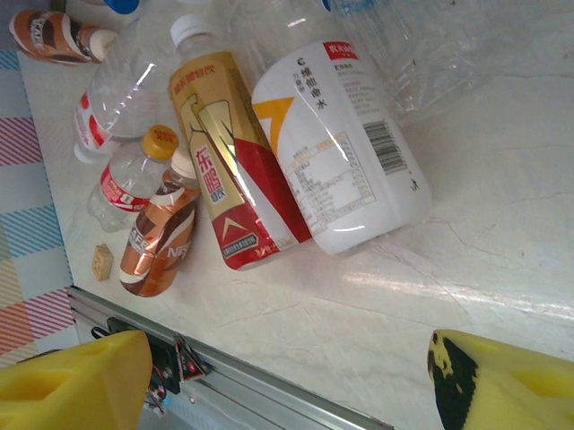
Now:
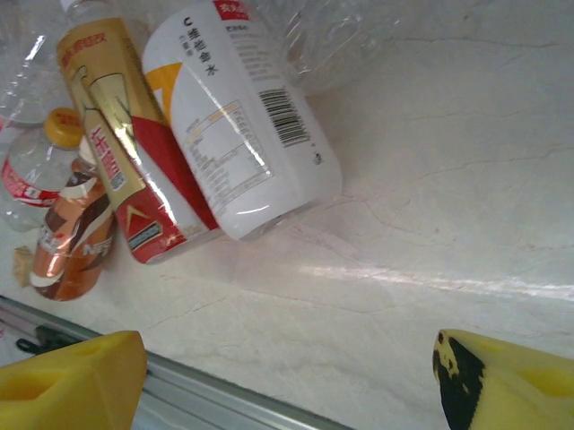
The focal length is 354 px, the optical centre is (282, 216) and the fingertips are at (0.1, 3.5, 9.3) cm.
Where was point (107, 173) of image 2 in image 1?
[207, 187]
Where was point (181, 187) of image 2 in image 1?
[277, 204]
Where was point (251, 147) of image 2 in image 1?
[355, 173]
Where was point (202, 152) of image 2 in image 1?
[308, 176]
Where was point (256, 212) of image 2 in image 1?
[353, 231]
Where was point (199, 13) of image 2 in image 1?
[311, 54]
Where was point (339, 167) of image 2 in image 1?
[430, 193]
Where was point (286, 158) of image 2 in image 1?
[387, 184]
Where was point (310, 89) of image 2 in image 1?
[409, 121]
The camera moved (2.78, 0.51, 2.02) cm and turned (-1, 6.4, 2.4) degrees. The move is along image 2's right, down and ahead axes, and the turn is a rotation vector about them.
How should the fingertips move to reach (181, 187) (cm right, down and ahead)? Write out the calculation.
In image 1: (277, 204)
Lens distortion: small
Corrected for the turn = (277, 204) rotated by (1, -6.4, -2.4) degrees = (237, 199)
Shift in x = 237 - 181 = 56 px
Pixels from centre = 237 - 282 = -45 px
Depth = (focal length · move right - pixels from centre · move ahead) / shift = (354 · 2.78 - (-45) · 2.02) / 56 = (984.12 - (-90.9)) / 56 = 1075.02 / 56 = 19.2 cm
Right of the camera = (x - centre x) · depth / focal length = (181 - 282) · 19.2 / 354 = -5.5 cm
Down from the camera = (y - centre y) · depth / focal length = (187 - 216) · 19.2 / 354 = -1.6 cm
Offset = (right, down, depth) - fingertips = (-5.5, -1.6, 19.2) - (0.1, 3.5, 9.3) = (-5.6, -5.1, 9.9) cm
Between the fingers? no
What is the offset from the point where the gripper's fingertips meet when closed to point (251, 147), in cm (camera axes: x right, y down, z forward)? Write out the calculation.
In image 1: (355, 173)
Lens distortion: small
Corrected for the turn = (355, 173) rotated by (1, -6.4, -2.4) degrees = (313, 165)
Shift in x = 313 - 251 = 62 px
Pixels from centre = 313 - 282 = 31 px
Depth = (focal length · move right - pixels from centre · move ahead) / shift = (354 · 2.78 - 31 · 2.02) / 62 = (984.12 - 62.62) / 62 = 921.5 / 62 = 14.9 cm
Right of the camera = (x - centre x) · depth / focal length = (251 - 282) · 14.9 / 354 = -1.3 cm
Down from the camera = (y - centre y) · depth / focal length = (147 - 216) · 14.9 / 354 = -2.9 cm
Offset = (right, down, depth) - fingertips = (-1.3, -2.9, 14.9) - (0.1, 3.5, 9.3) = (-1.4, -6.4, 5.6) cm
Between the fingers? no
